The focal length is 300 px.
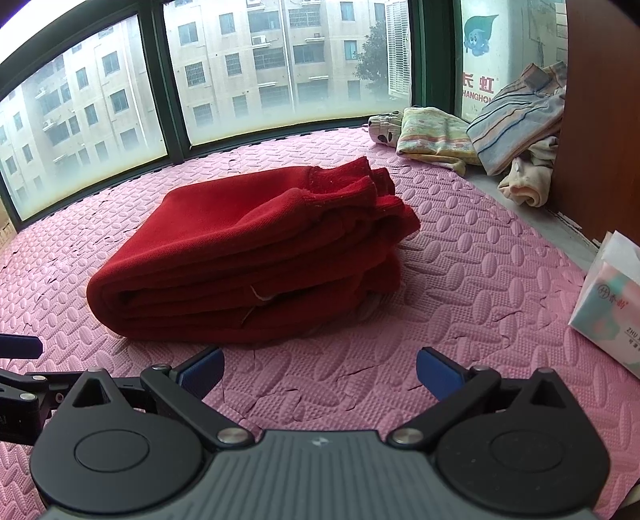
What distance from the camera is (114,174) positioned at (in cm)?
57.4

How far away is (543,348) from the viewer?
15.2 cm

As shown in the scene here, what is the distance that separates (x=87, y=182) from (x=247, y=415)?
2.481 feet

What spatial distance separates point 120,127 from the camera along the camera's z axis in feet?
1.676

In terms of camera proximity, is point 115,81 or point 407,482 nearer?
point 407,482

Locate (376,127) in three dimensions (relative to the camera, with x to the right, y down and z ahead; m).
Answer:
(0.098, -0.256, 0.458)

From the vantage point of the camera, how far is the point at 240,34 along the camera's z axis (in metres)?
0.456

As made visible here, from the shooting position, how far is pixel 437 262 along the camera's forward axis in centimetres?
23.2

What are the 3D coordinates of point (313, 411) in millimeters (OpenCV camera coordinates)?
(-3, 73, 150)

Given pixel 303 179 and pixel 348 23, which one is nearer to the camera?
pixel 303 179

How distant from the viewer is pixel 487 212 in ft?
0.936

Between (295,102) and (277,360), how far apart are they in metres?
0.612

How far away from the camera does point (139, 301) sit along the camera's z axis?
0.194 m

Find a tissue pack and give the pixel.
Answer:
(608, 308)

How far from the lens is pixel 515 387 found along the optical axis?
0.237 feet

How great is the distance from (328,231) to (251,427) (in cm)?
12.0

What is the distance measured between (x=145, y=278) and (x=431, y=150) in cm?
40.4

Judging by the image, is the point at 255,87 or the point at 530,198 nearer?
the point at 530,198
